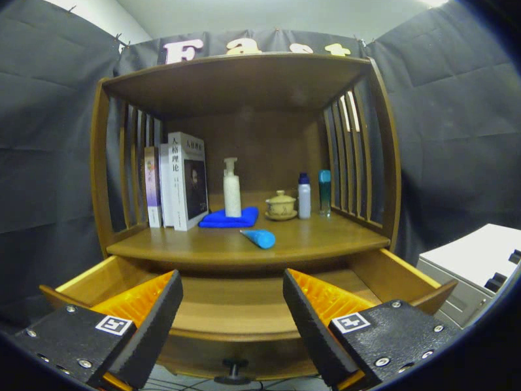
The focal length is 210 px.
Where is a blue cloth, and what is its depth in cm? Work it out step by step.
Location: (216, 221)
Edge pixels: (202, 219), (257, 216)
Size in pixels = √((257 − 202)² + (219 − 216)²) = 55 px
Real size ≈ 13.9 cm
Distance from the camera = focal length × real size / size in pixels = 210 × 13.9 / 55 = 53.1 cm
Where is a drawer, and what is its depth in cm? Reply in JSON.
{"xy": [234, 322], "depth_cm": 27.9}
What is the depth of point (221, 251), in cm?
35.4
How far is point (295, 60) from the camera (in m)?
0.306
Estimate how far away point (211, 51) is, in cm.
109.6
